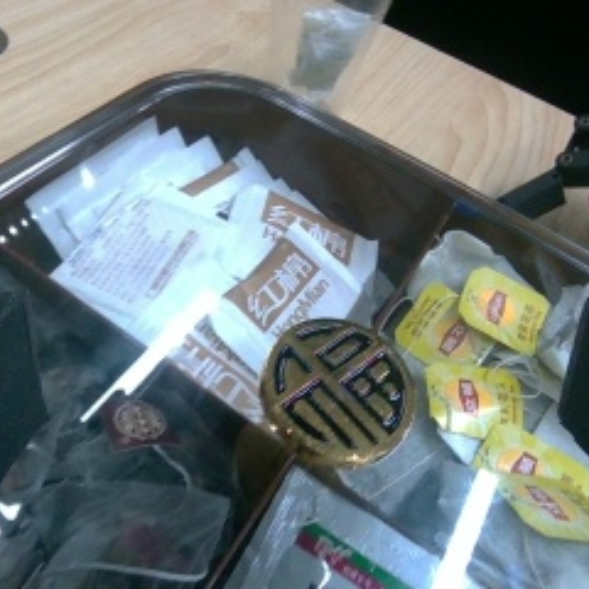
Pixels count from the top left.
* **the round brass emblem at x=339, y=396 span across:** 1.2 inches
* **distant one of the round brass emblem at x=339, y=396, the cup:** the cup
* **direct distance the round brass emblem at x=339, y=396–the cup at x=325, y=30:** 9.6 inches
